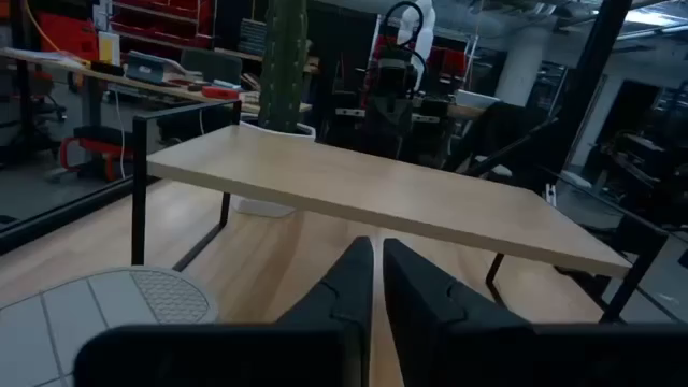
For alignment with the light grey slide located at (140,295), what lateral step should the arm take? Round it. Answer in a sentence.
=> Seen from the wrist camera, the light grey slide located at (140,295) is offset from the fingertips by 0.17 metres left.
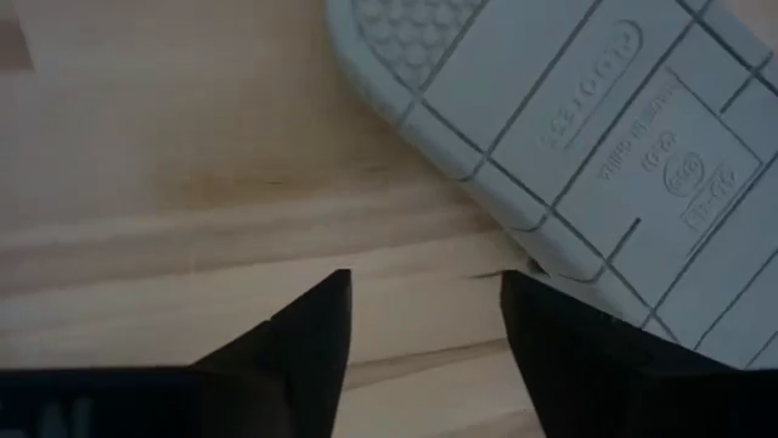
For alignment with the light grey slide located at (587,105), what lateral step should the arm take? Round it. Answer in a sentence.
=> Seen from the wrist camera, the light grey slide located at (587,105) is offset from the fingertips by 0.05 metres right.
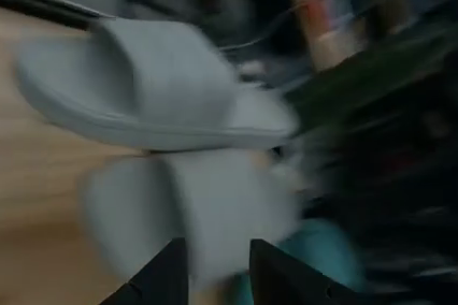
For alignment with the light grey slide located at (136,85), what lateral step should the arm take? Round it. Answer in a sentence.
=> Seen from the wrist camera, the light grey slide located at (136,85) is offset from the fingertips by 0.05 metres left.
